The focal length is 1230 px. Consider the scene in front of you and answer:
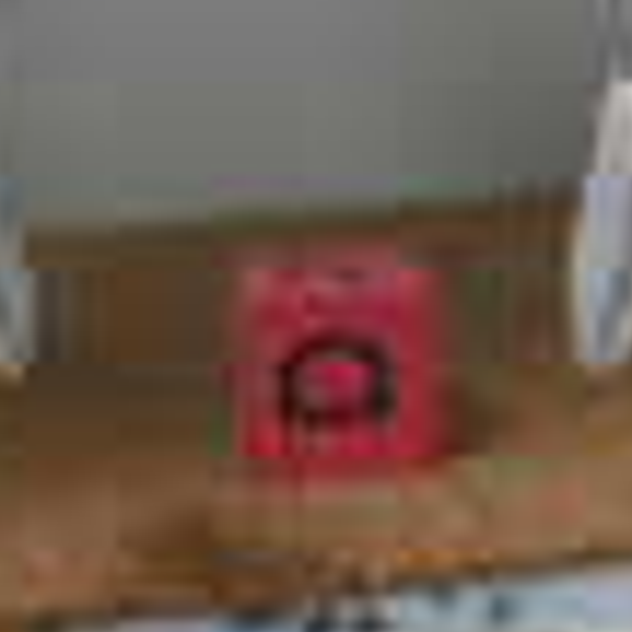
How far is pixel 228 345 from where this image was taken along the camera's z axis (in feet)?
1.002

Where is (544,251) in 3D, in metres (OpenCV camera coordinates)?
(0.071, -0.020, 0.381)

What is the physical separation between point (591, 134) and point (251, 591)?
34.6 cm

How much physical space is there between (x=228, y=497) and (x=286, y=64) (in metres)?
0.285

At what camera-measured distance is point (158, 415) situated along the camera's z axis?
259 mm

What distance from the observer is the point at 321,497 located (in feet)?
0.698

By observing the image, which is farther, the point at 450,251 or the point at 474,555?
the point at 450,251

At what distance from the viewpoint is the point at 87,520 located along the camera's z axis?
0.688 ft

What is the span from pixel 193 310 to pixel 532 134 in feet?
0.660

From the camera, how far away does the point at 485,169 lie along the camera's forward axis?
19.17 inches

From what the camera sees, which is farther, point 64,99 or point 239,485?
point 64,99

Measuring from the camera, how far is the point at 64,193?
1.542 ft

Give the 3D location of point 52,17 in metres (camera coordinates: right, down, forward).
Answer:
(-0.097, -0.110, 0.456)

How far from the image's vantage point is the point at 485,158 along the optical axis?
0.486 metres

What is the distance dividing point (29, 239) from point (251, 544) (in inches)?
10.70

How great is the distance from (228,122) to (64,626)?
0.315m

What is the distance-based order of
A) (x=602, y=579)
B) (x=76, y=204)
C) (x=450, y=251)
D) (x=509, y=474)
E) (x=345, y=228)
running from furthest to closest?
(x=76, y=204) → (x=345, y=228) → (x=450, y=251) → (x=509, y=474) → (x=602, y=579)

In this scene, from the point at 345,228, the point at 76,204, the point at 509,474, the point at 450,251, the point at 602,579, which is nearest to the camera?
the point at 602,579

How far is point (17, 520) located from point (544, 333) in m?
0.139

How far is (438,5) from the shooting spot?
1.543 ft

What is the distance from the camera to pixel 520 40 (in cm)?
47.7

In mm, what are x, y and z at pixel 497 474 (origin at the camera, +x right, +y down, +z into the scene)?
(32, 28, 217)

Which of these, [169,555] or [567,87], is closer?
[169,555]
